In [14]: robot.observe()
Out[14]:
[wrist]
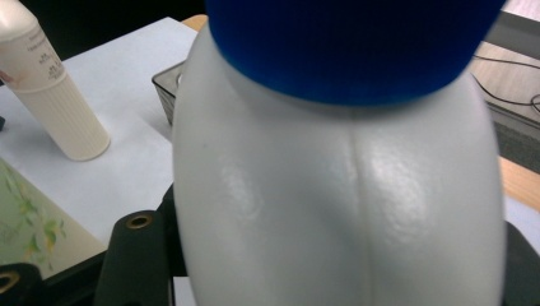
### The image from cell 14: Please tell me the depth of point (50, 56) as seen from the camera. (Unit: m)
About 0.267m from the camera.

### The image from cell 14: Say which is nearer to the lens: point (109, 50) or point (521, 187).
point (521, 187)

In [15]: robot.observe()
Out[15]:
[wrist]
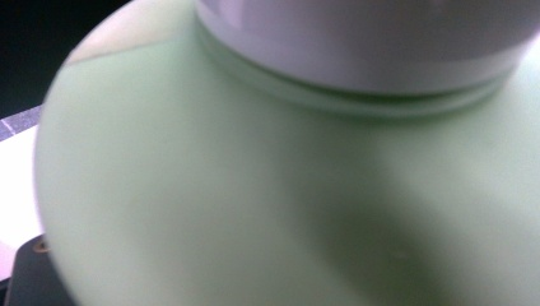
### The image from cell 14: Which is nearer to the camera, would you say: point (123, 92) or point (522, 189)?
point (522, 189)

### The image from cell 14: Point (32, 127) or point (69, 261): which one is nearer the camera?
Point (69, 261) is in front.

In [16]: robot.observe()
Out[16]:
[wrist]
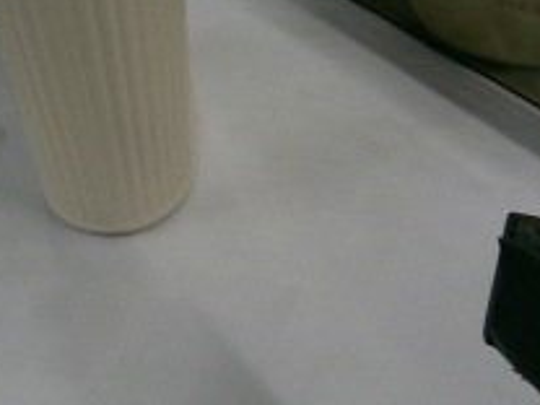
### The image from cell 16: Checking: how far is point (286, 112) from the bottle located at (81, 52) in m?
About 0.108m.

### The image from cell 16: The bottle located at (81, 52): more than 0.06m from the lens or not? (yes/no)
yes

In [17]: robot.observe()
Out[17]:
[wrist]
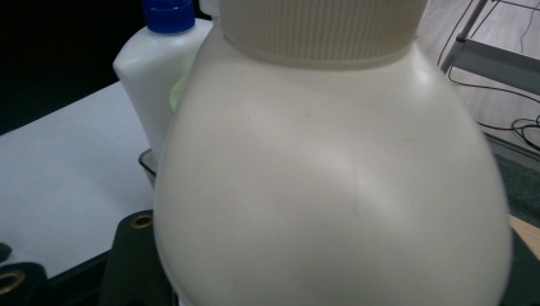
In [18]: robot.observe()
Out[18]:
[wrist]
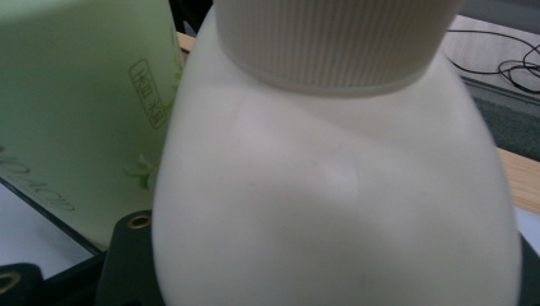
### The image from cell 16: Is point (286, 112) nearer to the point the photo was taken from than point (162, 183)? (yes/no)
no

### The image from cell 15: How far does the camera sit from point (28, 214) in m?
0.288m, roughly.

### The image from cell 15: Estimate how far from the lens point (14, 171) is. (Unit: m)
Around 0.319m.

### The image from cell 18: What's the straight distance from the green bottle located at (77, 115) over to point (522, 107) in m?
About 1.659m, straight-line.

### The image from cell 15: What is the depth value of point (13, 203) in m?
Its depth is about 0.294m.

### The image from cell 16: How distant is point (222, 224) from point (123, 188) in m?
About 0.038m, straight-line.

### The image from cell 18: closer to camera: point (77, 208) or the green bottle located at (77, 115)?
The green bottle located at (77, 115) is closer.

